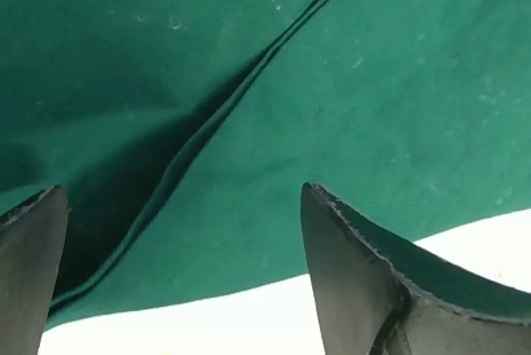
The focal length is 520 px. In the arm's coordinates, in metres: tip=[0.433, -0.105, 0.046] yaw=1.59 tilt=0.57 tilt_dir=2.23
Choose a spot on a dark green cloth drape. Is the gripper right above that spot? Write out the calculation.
Dark green cloth drape: at (175, 0)
Where the gripper would land: (147, 139)
Gap right in the image ~ 0.011 m
Gap up in the image ~ 0.046 m
Image right, in the arm's axes = (cos(yaw), sin(yaw)) = (cos(1.59), sin(1.59)) = (-0.019, 1.000)
Image up, in the arm's axes = (-sin(yaw), cos(yaw)) = (-1.000, -0.019)
Move = gap right * image right + gap up * image up = 0.011 * (-0.019, 1.000) + 0.046 * (-1.000, -0.019) = (-0.046, 0.010) m
New position = tip + move = (0.433, -0.105) + (-0.046, 0.010) = (0.387, -0.095) m
Distance to move = sqrt((-0.046)**2 + 0.010**2) = 0.047 m
Lined up (within 0.02 m)? 0.047 >= 0.02, so no
